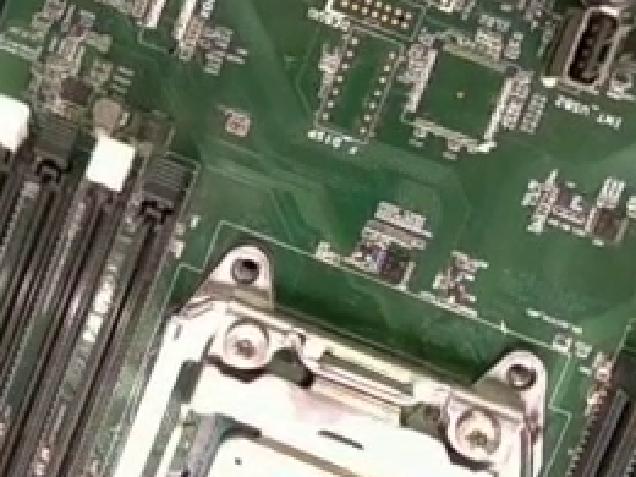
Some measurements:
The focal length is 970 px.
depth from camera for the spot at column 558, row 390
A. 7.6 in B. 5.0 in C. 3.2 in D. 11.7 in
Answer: A
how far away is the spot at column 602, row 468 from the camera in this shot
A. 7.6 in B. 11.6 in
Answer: A
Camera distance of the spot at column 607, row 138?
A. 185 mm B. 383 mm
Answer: A
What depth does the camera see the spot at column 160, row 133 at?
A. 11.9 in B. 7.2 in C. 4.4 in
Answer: B
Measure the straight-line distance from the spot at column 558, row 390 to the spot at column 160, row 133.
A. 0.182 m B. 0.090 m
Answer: B
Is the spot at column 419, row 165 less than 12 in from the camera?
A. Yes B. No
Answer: A
